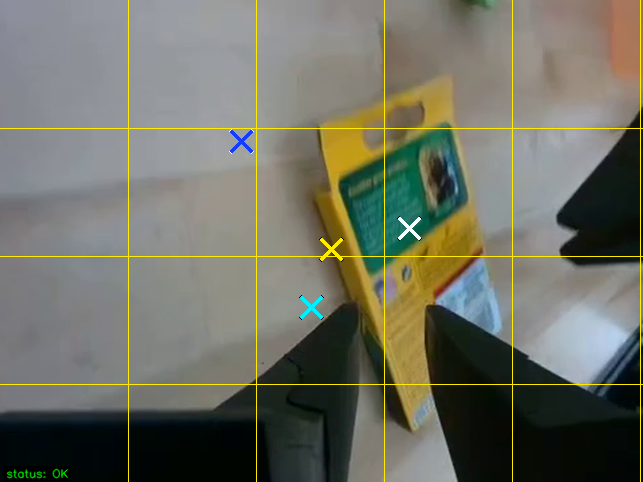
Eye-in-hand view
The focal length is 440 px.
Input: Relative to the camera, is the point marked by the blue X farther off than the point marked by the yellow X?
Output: No
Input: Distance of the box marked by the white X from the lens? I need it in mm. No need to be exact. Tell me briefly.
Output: Roughly 149 millimetres from the viewpoint.
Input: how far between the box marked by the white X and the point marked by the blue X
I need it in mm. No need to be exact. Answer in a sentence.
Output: It comes to 64 millimetres.
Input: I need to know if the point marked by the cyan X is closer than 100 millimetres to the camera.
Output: No
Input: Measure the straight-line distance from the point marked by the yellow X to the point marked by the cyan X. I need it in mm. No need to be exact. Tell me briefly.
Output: ~20 millimetres
